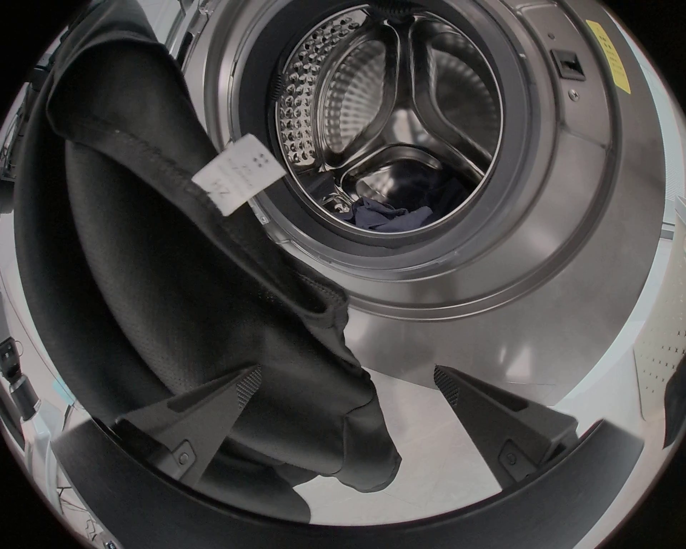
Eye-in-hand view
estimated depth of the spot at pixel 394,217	32.2 centimetres
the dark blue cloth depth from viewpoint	32.3 centimetres
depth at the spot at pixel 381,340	30.0 centimetres
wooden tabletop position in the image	no wooden tabletop visible
